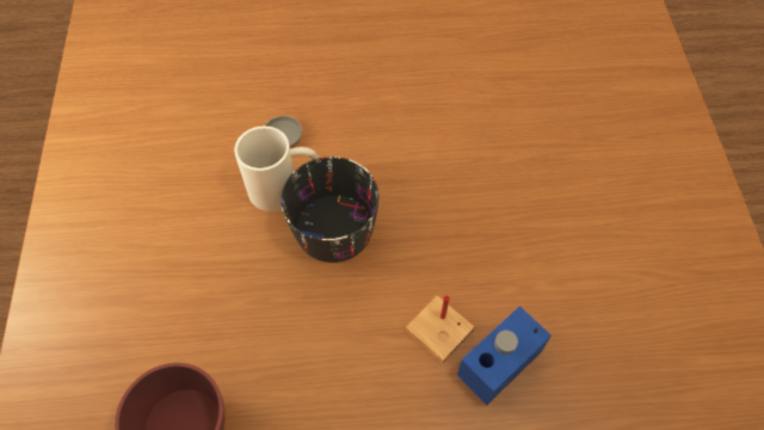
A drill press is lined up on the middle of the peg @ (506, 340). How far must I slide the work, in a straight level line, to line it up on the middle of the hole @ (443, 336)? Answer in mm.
72 mm
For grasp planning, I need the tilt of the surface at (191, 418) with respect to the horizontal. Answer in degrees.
0°
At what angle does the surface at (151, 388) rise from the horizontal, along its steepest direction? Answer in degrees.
79°
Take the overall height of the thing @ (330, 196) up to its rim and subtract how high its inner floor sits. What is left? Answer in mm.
79 mm
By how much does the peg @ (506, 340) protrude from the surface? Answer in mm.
12 mm
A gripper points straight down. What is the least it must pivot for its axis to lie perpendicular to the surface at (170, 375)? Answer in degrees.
81°
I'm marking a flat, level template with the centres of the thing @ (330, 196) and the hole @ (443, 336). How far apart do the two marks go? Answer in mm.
214 mm
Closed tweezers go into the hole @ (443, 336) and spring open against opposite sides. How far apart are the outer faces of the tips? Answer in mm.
14 mm
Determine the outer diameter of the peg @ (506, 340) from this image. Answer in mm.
25 mm
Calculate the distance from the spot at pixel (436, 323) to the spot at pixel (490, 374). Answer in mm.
108 mm
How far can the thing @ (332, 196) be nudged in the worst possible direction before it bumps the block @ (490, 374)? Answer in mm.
197 mm
